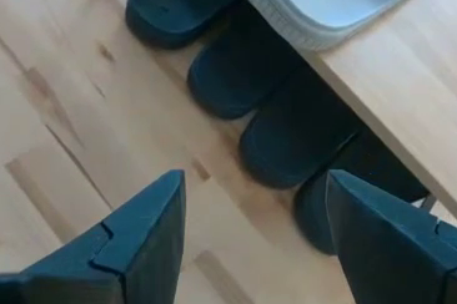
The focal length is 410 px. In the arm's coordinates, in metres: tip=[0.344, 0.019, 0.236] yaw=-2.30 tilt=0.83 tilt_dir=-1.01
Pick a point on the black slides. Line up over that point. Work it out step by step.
Black slides: pixel (242, 57)
Going straight down, the gripper lands at: (152, 262)
Offset right in the picture: about 0.072 m
Offset up in the picture: about 0.194 m
Picture right, in the arm's axes = (cos(yaw), sin(yaw)) = (cos(-2.30), sin(-2.30)) = (-0.666, -0.746)
Picture up, in the arm's axes = (-sin(yaw), cos(yaw)) = (0.746, -0.666)
Move = offset right * picture right + offset up * picture up = 0.072 * (-0.666, -0.746) + 0.194 * (0.746, -0.666) = (0.097, -0.183) m
New position = tip + move = (0.344, 0.019) + (0.097, -0.183) = (0.441, -0.164) m
Length of the move = sqrt(0.097^2 + (-0.183)^2) = 0.207 m
Lined up before the move (within 0.02 m)? 0.207 >= 0.02, so no
